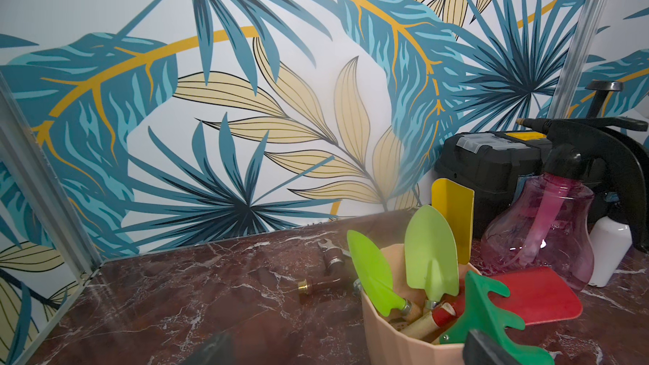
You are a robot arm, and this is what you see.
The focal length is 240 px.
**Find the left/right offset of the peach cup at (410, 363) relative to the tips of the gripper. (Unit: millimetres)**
58 millimetres to the right

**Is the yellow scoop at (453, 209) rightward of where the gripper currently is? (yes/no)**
Yes

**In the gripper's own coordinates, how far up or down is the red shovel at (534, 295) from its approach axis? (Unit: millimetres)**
81 millimetres down

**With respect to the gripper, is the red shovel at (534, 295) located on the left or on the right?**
Right

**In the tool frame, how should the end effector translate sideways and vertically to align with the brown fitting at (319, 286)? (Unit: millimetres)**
44 millimetres to the left, 208 millimetres down

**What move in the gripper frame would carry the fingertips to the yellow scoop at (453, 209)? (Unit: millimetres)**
122 millimetres to the right, 44 millimetres down, 185 millimetres forward

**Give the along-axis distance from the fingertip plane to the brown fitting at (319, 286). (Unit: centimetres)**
About 24 centimetres

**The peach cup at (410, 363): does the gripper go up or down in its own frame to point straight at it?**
Down

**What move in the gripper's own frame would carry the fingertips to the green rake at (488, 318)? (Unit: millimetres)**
111 millimetres to the right, 73 millimetres down, 70 millimetres forward

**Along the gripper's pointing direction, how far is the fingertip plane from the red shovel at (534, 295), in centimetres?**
About 10 centimetres

